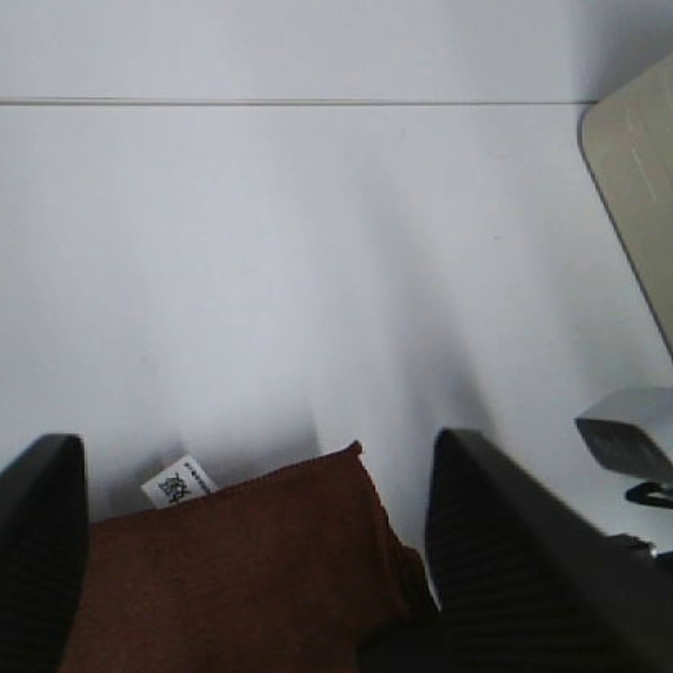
Depth aside, aligning with the towel near (229, 592) needs a move of 8 millimetres to the left and 152 millimetres down.
The towel near (229, 592) lies ahead of the gripper tips, along the gripper axis, by 147 millimetres.
